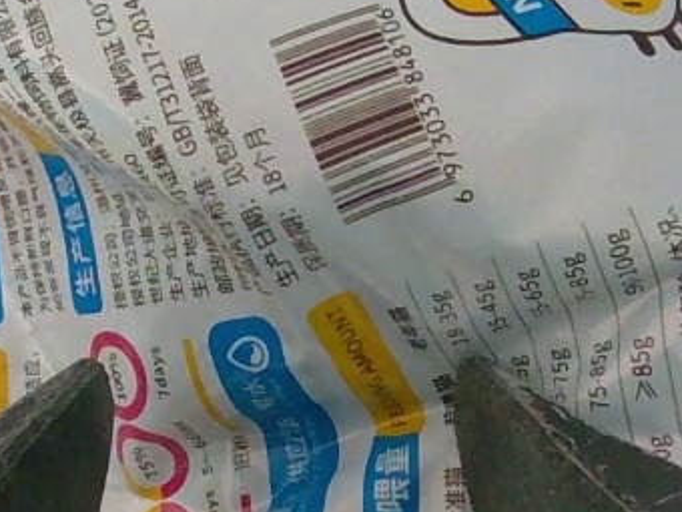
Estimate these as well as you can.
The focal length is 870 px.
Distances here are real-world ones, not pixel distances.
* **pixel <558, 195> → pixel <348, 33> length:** 41mm
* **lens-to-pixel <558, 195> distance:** 131mm
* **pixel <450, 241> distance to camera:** 133mm
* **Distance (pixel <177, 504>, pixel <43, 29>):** 84mm
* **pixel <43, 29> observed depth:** 136mm
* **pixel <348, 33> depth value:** 135mm
